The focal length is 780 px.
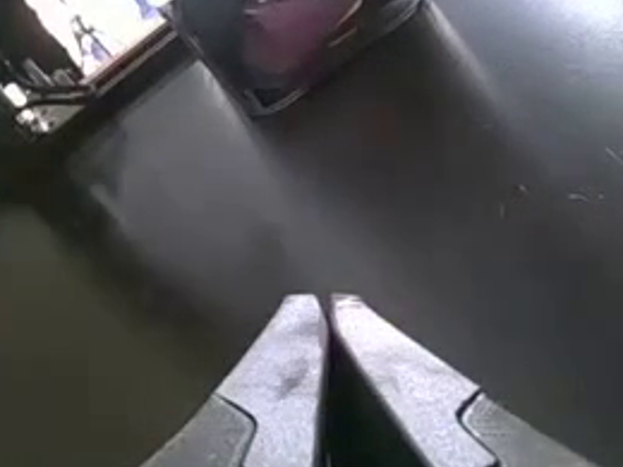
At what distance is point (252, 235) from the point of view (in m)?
0.420

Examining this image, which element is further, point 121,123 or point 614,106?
point 121,123

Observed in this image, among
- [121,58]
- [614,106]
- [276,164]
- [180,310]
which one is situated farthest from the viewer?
[121,58]

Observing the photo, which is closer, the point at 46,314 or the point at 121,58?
the point at 46,314

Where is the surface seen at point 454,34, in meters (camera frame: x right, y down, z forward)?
(0.084, -0.120, 0.469)

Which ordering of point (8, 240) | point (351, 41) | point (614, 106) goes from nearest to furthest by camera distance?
point (614, 106) < point (351, 41) < point (8, 240)

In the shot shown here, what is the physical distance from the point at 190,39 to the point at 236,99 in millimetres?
55

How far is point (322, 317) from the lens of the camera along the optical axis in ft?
0.320

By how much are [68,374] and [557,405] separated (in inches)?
10.37

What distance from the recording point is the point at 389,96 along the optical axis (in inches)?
17.89

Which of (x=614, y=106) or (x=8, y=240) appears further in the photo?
(x=8, y=240)

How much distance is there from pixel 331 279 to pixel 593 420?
141 mm

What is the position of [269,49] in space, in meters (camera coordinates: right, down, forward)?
(-0.029, -0.126, 0.525)

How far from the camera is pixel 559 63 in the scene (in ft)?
1.274

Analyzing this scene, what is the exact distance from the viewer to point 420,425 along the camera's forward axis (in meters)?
0.070

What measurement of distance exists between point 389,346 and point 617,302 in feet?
0.654

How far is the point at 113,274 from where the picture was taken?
18.73 inches

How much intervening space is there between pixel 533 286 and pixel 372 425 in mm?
224

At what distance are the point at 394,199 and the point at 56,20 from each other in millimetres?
870

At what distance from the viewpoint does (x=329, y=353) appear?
87 mm

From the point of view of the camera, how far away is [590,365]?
0.254 meters

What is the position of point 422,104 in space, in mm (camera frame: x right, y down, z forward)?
(60, -71, 427)

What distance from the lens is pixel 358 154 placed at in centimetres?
42.5
